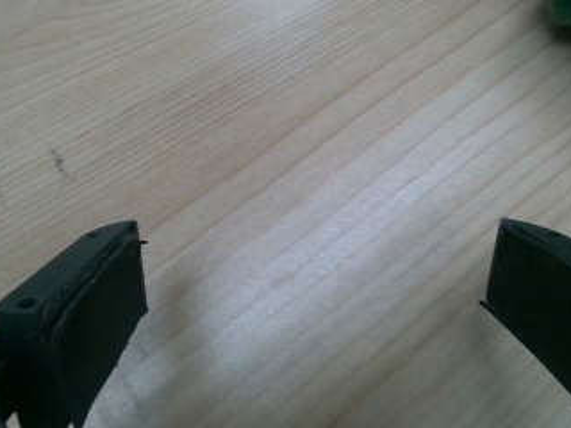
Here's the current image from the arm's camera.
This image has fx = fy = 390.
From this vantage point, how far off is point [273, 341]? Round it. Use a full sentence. Point [273, 341] sits 11 centimeters from the camera.
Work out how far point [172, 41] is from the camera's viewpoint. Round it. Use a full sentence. The picture puts point [172, 41] at a depth of 15 centimeters.
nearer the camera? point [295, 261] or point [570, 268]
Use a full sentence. Between point [570, 268] and point [295, 261], the nearer to the camera turns out to be point [570, 268].
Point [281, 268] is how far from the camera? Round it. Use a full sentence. The camera sees point [281, 268] at a depth of 11 centimeters.
